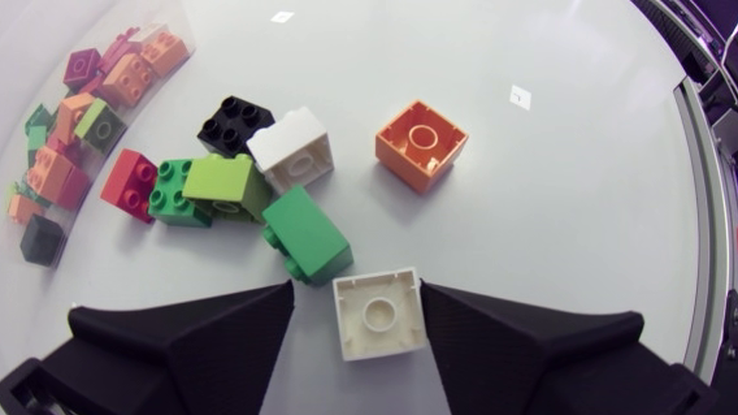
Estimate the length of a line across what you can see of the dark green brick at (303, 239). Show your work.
Actual size ≈ 2.1 cm
Edges: (285, 255), (329, 218)
Apparent size = sqrt((329 - 285)^2 + (255 - 218)^2) = 57 px
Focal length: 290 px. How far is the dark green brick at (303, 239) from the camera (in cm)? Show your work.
Depth = focal length * actual size / apparent size = 290 * 2.1 / 57 = 10.7 cm
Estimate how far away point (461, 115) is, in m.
0.16
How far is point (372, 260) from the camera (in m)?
0.13
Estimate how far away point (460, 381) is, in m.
0.07
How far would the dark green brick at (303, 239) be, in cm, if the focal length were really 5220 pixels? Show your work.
Depth = focal length * actual size / apparent size = 5220 * 2.1 / 57 = 192.3 cm
